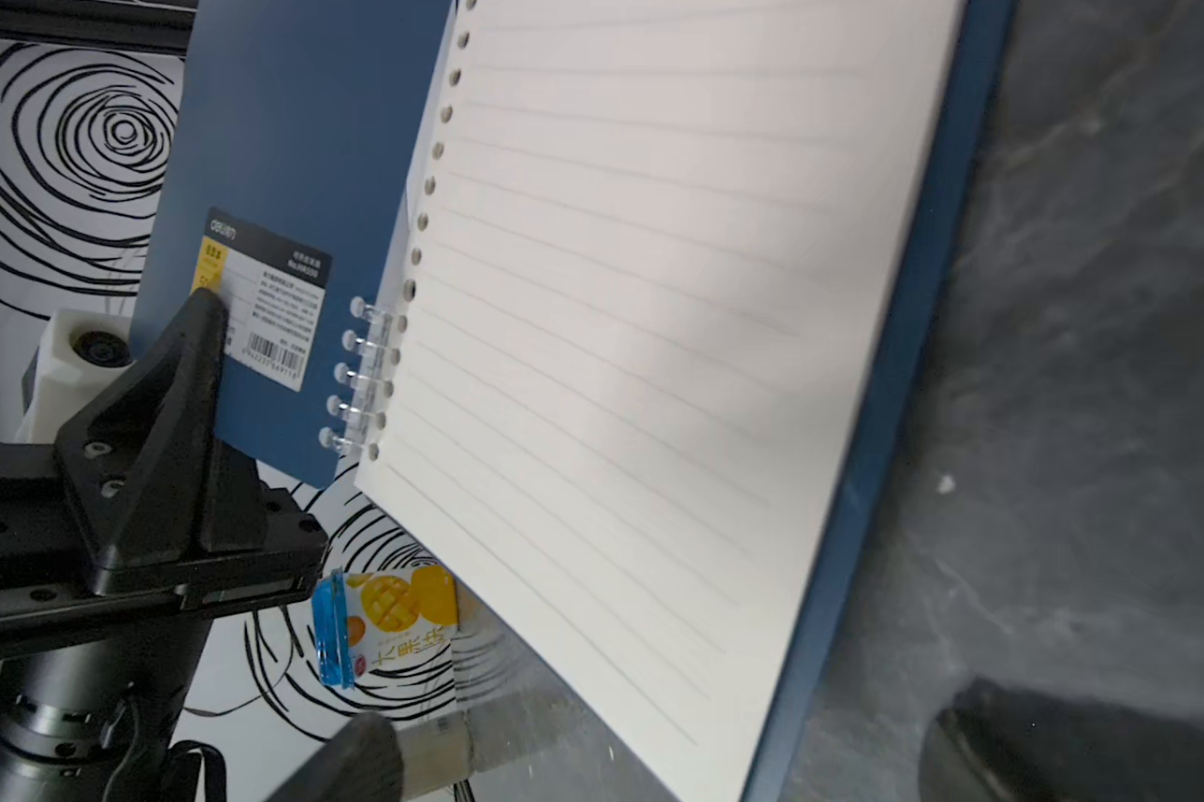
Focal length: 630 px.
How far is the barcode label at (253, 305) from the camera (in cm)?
19.1
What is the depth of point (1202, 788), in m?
0.065
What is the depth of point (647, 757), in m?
0.125
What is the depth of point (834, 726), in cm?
11.7
